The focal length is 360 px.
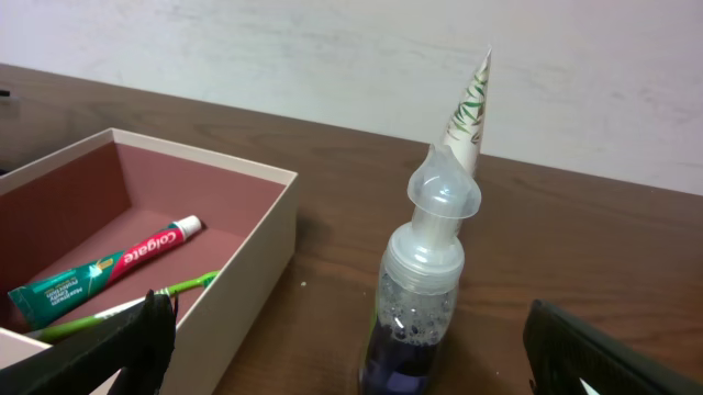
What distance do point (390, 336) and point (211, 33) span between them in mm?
563

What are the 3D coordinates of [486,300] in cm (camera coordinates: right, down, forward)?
(12.9, 9.8, 33.2)

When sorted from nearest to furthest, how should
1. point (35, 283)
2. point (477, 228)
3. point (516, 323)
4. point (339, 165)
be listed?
point (35, 283), point (516, 323), point (477, 228), point (339, 165)

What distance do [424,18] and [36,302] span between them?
20.81 inches

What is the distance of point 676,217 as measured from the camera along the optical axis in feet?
1.640

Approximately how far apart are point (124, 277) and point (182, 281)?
49 millimetres

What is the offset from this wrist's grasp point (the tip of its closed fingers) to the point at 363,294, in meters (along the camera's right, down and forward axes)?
(0.014, 0.054, 0.227)

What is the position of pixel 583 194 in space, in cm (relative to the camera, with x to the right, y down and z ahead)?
(34.8, -0.2, 52.2)

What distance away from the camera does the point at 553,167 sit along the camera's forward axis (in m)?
0.584

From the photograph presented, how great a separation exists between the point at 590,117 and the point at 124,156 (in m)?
0.613

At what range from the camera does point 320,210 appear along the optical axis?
417 millimetres

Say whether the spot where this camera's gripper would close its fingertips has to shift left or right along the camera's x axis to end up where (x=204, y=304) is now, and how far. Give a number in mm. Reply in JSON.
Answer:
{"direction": "left", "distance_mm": 77}

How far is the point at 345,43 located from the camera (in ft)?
1.764

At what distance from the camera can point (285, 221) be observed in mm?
295

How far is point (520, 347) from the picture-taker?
29.4 cm

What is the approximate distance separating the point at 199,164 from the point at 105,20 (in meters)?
0.467

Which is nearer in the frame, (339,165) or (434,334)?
(434,334)

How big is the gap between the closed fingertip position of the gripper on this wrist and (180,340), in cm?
11.9

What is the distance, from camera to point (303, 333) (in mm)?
283

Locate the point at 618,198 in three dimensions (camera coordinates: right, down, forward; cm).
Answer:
(40.6, 0.3, 52.9)

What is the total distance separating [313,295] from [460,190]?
0.197 m

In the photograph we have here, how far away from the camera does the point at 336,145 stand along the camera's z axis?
0.559 m

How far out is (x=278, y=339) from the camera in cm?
27.5

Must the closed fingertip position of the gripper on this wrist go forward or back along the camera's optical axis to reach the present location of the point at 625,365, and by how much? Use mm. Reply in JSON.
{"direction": "back", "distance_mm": 30}

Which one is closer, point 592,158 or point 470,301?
point 470,301

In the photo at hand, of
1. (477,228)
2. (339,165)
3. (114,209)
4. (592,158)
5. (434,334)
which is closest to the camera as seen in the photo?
(434,334)
